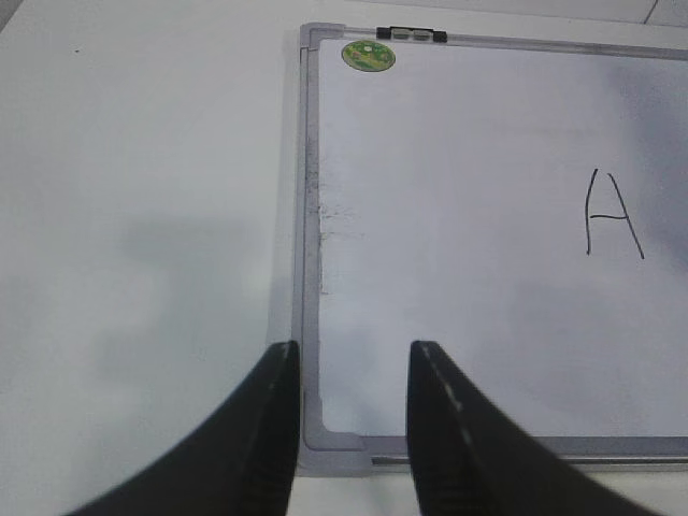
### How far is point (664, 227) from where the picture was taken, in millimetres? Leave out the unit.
423

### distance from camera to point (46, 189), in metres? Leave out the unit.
0.396

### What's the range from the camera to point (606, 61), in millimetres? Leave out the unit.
564

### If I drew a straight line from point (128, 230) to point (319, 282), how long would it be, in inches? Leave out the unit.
5.6

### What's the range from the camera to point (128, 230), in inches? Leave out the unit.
14.9

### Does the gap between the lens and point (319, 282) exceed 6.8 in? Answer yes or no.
yes

